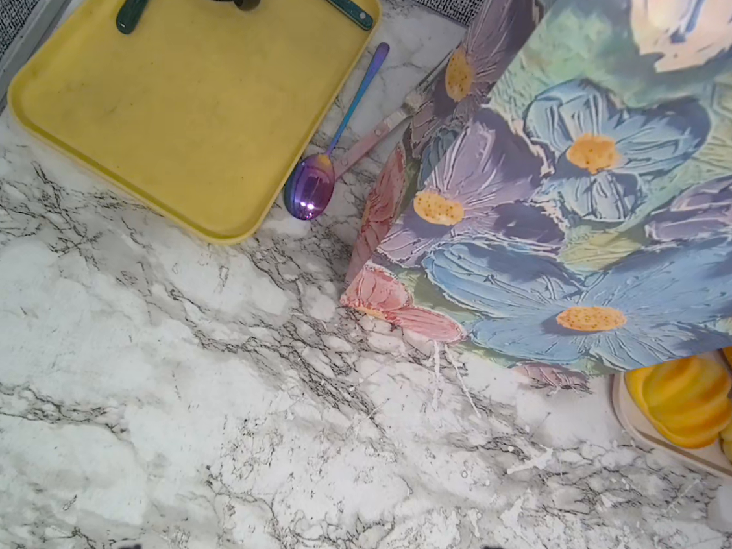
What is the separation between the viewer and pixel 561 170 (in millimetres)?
198

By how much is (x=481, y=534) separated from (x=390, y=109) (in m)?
0.361

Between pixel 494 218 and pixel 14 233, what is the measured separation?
0.330 metres

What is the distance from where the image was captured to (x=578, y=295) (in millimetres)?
270

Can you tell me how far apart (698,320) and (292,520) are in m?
0.274

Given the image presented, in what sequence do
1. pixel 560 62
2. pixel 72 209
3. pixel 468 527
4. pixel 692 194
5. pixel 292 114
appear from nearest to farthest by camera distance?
pixel 560 62 → pixel 692 194 → pixel 72 209 → pixel 468 527 → pixel 292 114

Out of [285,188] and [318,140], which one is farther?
[318,140]

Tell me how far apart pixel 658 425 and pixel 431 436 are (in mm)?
204

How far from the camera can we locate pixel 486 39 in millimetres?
226

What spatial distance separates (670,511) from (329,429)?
307 mm

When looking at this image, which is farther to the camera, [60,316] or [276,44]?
[276,44]

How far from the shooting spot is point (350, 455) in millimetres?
324

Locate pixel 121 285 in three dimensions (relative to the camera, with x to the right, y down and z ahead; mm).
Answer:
(-187, 7, 307)

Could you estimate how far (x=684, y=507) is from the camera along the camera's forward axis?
404 mm

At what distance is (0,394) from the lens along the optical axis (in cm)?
25.8

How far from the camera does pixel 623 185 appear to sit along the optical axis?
198 mm

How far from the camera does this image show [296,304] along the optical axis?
0.349 meters

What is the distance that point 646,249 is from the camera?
0.226 m

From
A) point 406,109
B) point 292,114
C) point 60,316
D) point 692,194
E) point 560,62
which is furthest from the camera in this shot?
point 406,109

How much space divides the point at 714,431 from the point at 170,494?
0.443 meters

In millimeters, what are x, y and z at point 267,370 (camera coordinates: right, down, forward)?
(-77, 70, 324)

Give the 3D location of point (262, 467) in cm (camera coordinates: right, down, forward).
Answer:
(-7.6, 13.3, 30.0)
